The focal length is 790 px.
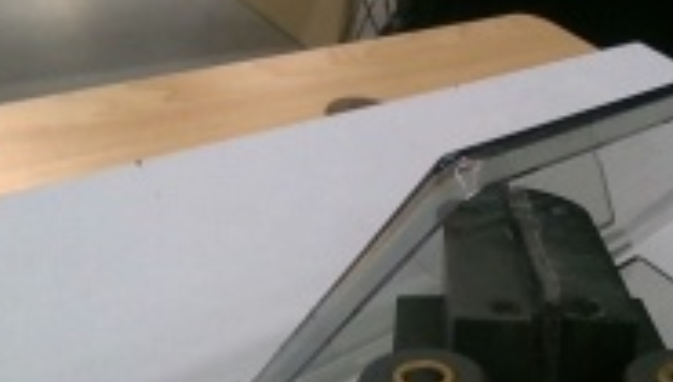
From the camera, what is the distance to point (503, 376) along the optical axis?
0.254 feet

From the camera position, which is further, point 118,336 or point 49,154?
point 49,154

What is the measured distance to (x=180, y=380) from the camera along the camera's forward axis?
26.0 cm

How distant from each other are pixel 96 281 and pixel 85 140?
0.431ft

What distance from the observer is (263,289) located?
0.302 m

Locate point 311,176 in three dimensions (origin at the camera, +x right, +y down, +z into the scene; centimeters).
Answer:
(-1.1, -0.6, 37.0)

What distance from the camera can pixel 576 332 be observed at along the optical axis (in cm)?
7.5

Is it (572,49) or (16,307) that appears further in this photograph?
(572,49)

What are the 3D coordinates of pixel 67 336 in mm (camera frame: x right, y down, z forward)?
(-88, 49, 271)

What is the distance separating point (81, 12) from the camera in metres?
2.053

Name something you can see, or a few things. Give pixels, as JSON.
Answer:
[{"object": "lid", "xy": [638, 150]}]

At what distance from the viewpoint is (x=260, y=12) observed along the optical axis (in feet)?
7.256

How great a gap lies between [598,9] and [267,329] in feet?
3.387

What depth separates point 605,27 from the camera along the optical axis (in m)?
1.164

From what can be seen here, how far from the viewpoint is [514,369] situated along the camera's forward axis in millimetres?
77

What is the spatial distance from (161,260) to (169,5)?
6.401 feet

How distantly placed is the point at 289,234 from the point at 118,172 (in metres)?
0.079
